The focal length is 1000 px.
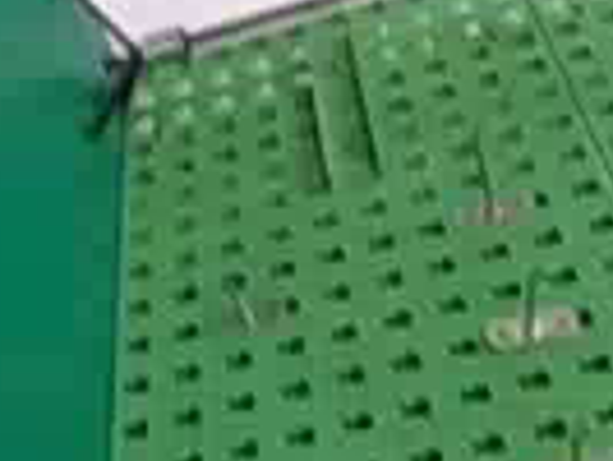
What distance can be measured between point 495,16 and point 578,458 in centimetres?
59.4

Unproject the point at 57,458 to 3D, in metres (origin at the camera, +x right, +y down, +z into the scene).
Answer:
(-0.194, 0.178, 0.767)

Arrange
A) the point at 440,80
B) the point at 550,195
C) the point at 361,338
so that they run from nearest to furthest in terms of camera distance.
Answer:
the point at 361,338
the point at 550,195
the point at 440,80

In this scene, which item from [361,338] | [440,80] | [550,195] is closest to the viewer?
[361,338]

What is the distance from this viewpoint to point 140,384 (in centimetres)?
92.9

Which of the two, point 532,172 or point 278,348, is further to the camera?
point 532,172

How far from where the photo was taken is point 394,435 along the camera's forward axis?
0.806 m

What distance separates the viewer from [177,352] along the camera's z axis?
36.85 inches

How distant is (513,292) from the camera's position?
0.880 m

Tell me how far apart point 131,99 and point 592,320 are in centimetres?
65.3

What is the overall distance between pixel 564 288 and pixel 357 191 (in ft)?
0.822

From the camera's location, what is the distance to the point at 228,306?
0.961 metres

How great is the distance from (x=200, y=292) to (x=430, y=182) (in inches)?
10.02

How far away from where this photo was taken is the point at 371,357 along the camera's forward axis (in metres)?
0.869

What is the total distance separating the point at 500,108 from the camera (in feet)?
3.451

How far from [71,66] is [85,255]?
244mm

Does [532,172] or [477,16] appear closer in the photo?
[532,172]

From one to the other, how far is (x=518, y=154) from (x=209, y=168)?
340mm

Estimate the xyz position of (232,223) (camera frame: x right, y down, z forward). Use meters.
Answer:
(-0.076, -0.006, 1.042)

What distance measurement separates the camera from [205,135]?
1.159m

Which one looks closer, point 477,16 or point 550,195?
point 550,195

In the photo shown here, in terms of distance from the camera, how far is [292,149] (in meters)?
1.099

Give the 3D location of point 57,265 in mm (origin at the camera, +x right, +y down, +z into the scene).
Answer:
(-219, 31, 883)
